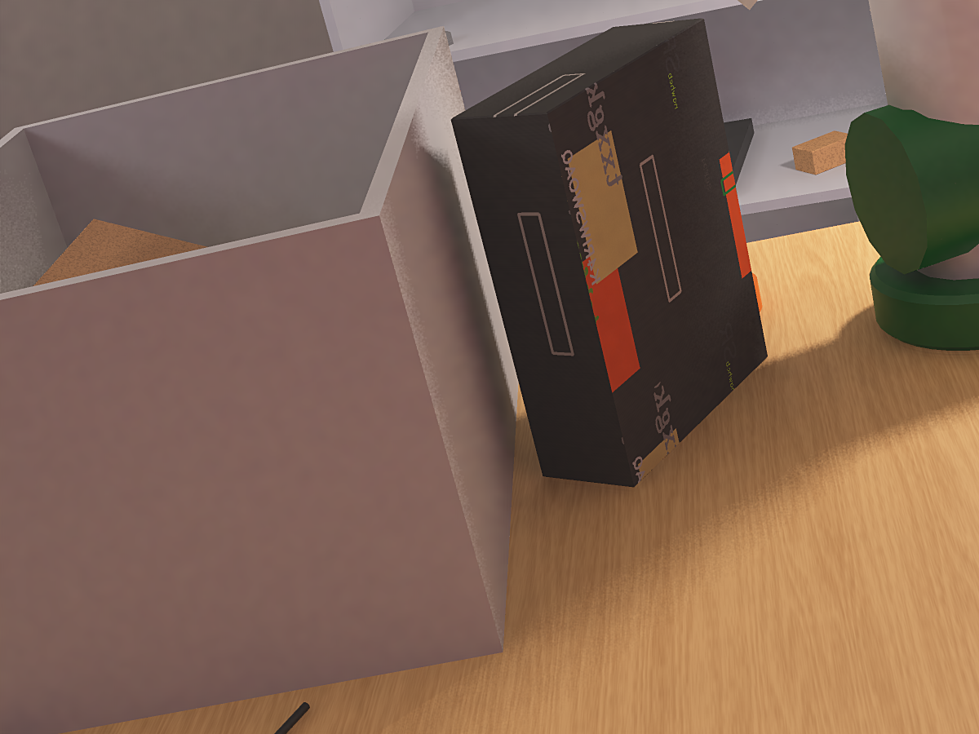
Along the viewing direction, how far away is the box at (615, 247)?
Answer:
82.0 cm
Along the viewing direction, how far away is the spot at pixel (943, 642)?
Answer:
65.8 cm
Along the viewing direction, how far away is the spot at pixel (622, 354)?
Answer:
83.0 cm
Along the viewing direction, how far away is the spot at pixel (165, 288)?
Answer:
66.5 cm
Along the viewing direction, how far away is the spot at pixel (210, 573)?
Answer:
72.1 cm
